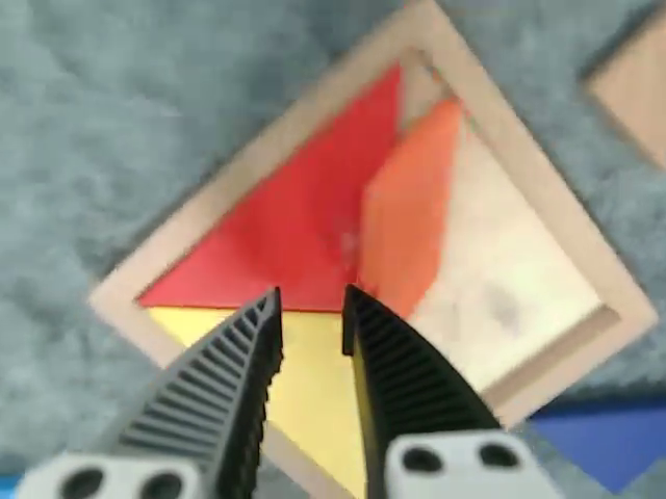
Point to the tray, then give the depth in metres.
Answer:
(224, 203), 0.124 metres

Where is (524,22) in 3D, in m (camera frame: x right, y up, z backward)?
(0.049, 0.054, -0.114)

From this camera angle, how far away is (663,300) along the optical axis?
5.48 inches

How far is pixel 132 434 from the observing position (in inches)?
3.19

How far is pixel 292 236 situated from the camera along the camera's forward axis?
0.423 feet

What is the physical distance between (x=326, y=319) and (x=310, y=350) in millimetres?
11

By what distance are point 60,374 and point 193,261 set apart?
5.8 centimetres

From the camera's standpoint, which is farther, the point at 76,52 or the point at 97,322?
the point at 97,322

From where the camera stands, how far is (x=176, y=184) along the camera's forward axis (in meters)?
0.124

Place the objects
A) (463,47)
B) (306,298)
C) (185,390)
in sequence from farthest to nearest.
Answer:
(306,298) → (463,47) → (185,390)

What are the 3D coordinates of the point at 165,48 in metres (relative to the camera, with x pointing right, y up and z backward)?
(-0.037, 0.047, -0.113)

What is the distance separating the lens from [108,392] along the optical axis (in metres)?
0.148

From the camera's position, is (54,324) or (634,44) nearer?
(634,44)

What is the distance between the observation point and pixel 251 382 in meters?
0.096

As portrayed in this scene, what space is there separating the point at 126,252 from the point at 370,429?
85 millimetres

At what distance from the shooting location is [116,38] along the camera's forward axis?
11.2 centimetres

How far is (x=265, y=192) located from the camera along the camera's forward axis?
0.410 feet

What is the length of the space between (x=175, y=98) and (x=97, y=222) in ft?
0.135
